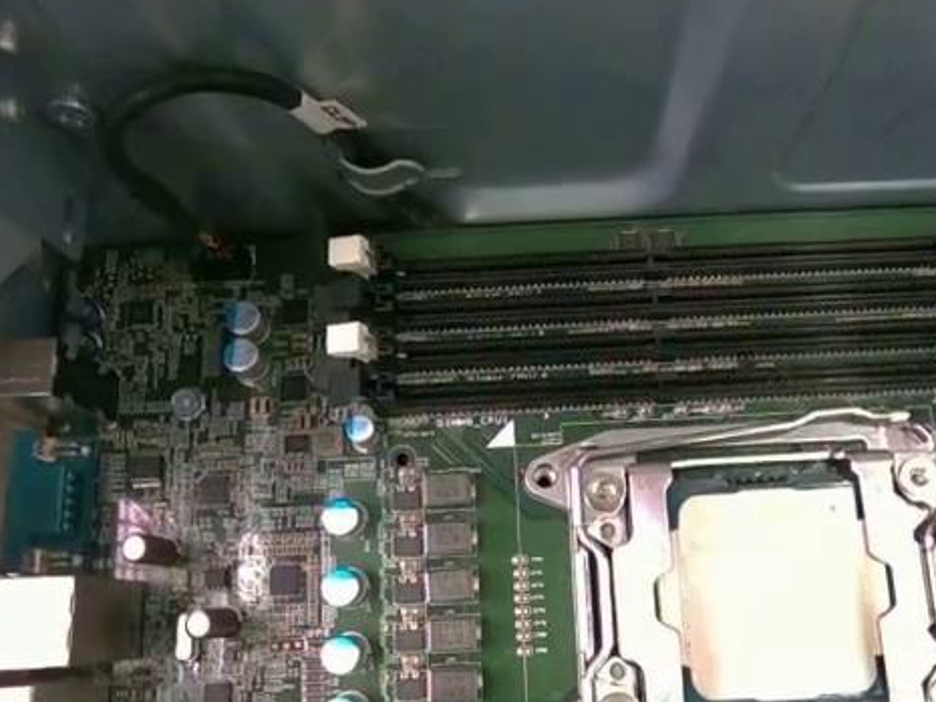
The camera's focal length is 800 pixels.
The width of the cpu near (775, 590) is 0.04 m.
